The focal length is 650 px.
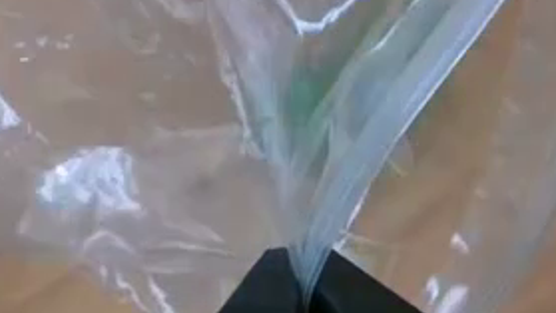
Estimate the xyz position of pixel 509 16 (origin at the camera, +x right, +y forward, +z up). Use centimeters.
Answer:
(13.2, 38.1, 8.0)

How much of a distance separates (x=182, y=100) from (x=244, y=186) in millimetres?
55

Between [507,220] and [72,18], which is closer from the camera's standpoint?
[72,18]

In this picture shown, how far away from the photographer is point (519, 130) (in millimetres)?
393

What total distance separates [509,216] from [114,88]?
0.244 meters

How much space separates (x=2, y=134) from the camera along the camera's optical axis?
31.7cm

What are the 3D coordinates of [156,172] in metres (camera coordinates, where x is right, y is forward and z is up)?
(-0.064, 0.333, -0.008)

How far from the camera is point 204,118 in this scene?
1.096 ft

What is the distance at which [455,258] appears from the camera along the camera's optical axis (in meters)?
0.396

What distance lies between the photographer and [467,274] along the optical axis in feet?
1.302

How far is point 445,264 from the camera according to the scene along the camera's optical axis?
1.296ft

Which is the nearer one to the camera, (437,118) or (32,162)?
(32,162)

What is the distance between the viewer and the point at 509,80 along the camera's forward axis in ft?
1.269

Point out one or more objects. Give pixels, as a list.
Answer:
- clear plastic bag [190, 34]

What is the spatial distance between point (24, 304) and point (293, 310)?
0.296 m

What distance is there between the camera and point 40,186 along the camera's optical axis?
325 millimetres
